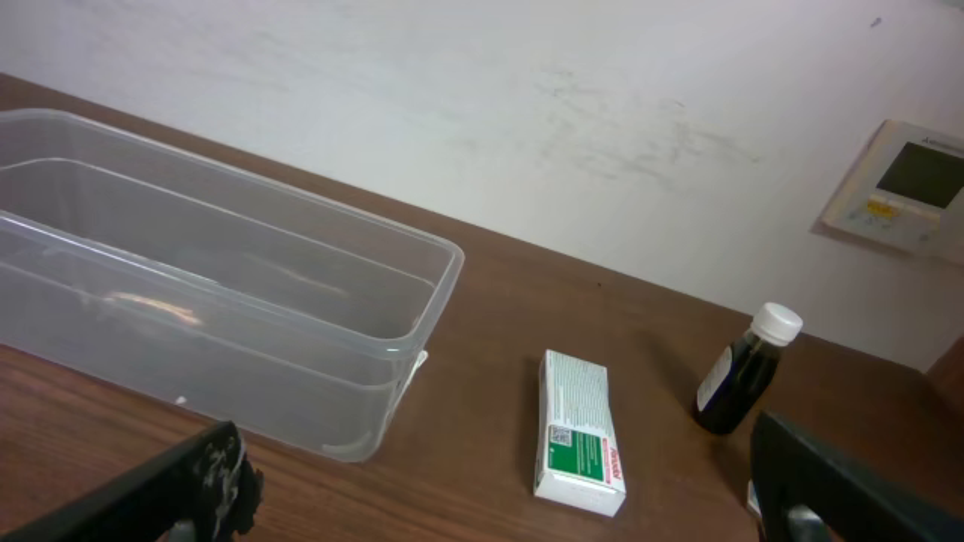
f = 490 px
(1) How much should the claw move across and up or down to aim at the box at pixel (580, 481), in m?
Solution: 0.060 m right; 0.162 m down
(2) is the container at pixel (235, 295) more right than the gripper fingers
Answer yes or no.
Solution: no
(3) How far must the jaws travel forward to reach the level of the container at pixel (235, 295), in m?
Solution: 0.138 m
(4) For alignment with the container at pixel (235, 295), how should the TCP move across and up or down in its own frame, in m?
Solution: 0.119 m left; 0.039 m down
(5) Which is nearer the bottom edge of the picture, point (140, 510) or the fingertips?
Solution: point (140, 510)
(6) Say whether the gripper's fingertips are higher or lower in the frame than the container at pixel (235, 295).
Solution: lower
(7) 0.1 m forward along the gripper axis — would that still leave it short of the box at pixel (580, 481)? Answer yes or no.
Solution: yes
